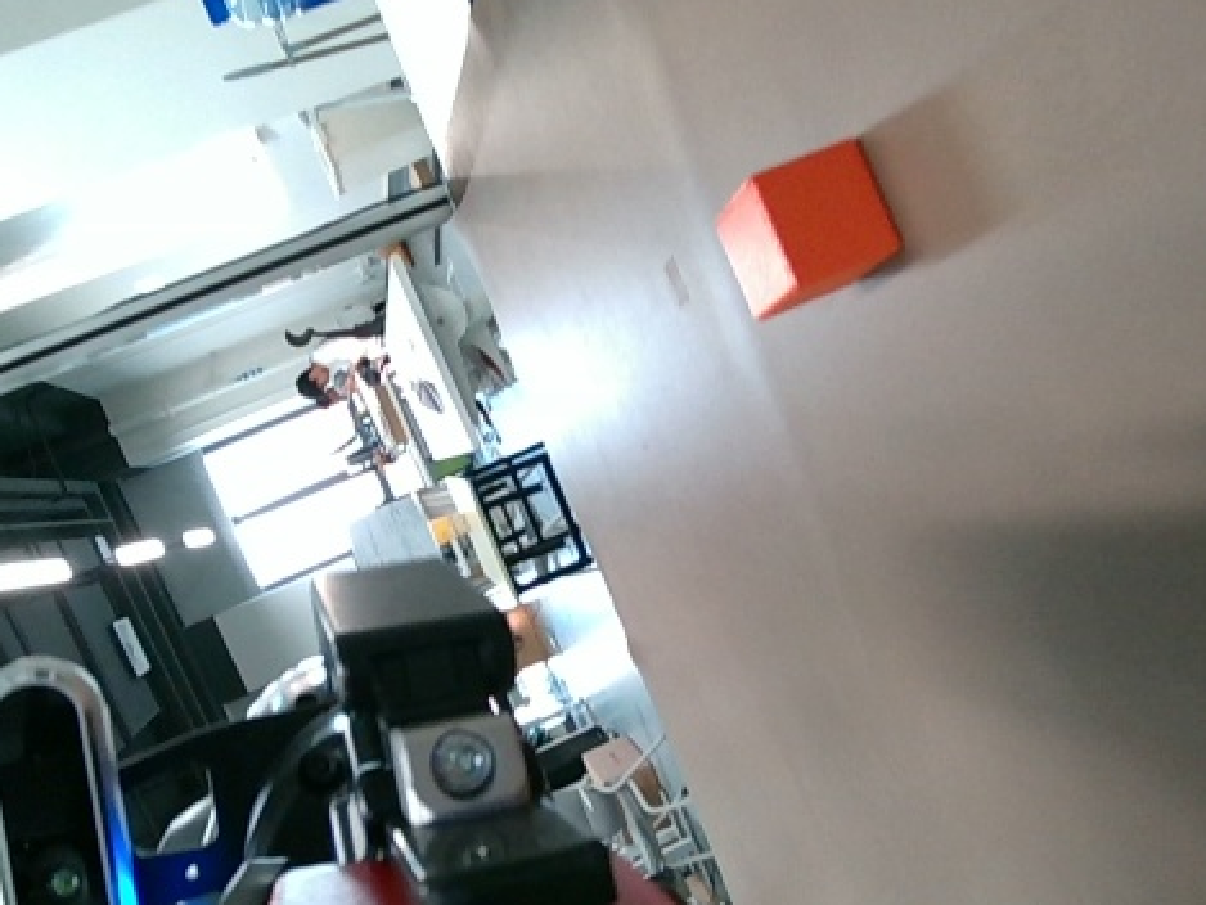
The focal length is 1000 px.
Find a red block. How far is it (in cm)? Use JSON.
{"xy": [806, 224], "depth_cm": 38.5}
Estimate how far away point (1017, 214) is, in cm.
32.5
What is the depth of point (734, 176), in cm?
50.8
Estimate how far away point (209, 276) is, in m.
1.20
